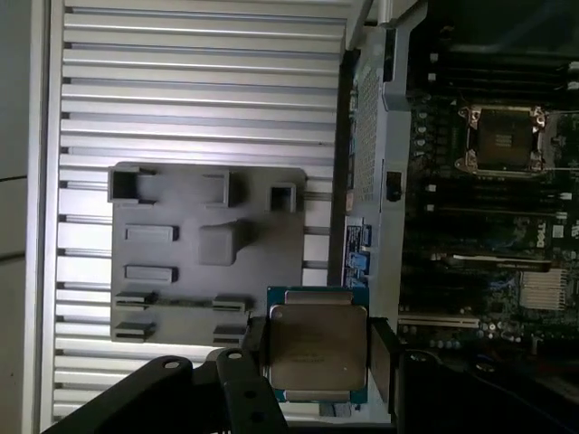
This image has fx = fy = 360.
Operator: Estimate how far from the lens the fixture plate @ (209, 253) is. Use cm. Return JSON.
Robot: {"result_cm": 26.9}
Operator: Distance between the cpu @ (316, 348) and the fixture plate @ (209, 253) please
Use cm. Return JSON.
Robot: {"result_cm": 13.7}
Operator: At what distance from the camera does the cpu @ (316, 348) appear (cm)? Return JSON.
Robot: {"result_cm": 15.6}
